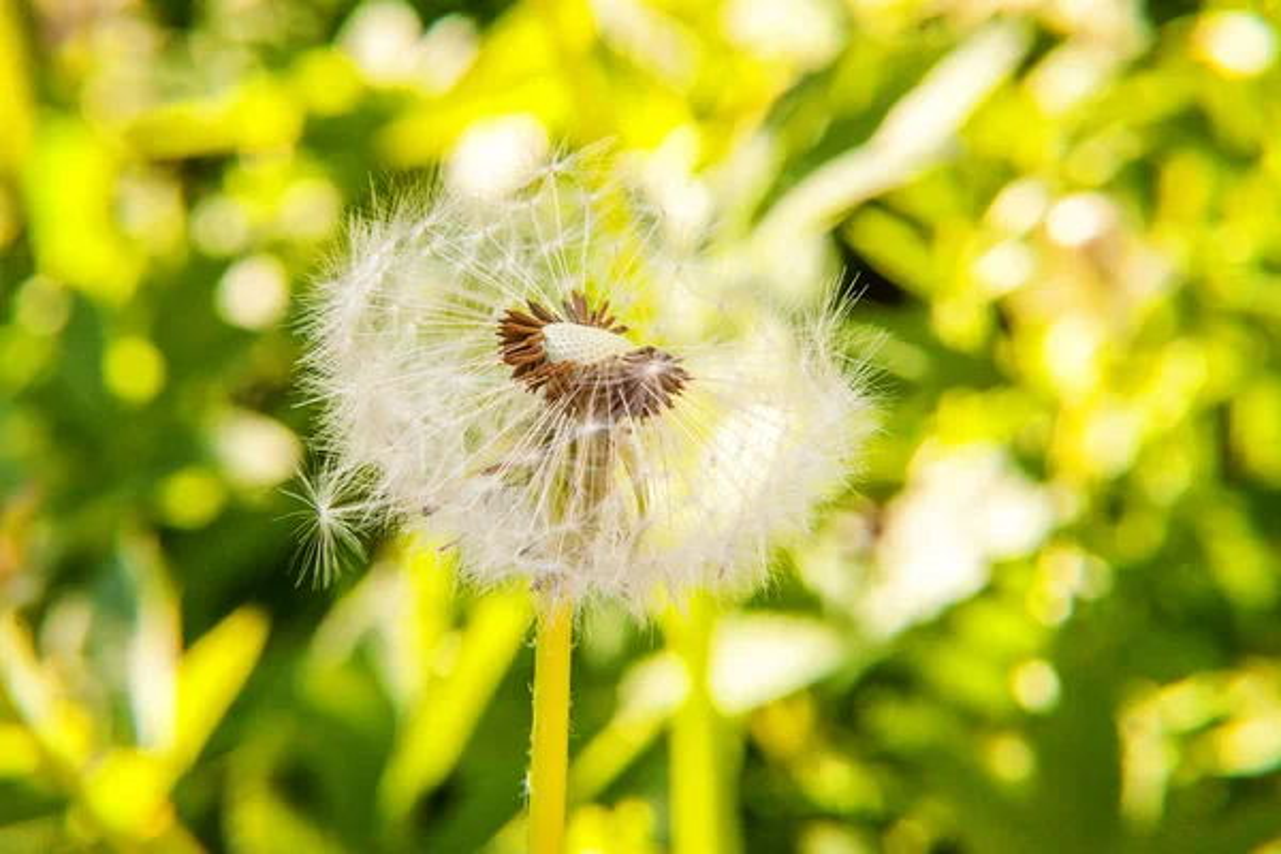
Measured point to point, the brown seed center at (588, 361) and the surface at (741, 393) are 2.2 centimetres apart.
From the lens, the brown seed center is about 14.6 centimetres away.
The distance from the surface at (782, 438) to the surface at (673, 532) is 1.2 centimetres.
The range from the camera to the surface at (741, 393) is 16.5 centimetres.
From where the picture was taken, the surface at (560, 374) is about 14.9 centimetres away.
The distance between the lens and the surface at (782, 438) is 16.3 centimetres.
